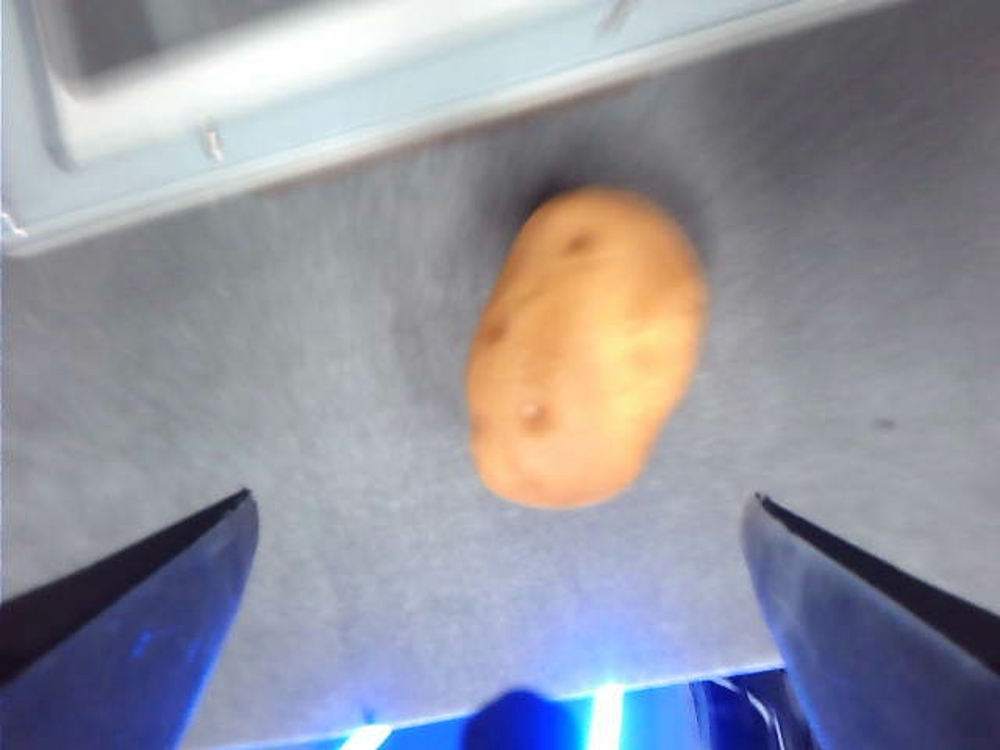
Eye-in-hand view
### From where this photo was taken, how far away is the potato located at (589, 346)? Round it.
19 cm

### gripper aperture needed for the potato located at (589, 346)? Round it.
6 cm

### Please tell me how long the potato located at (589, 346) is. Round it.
9 cm

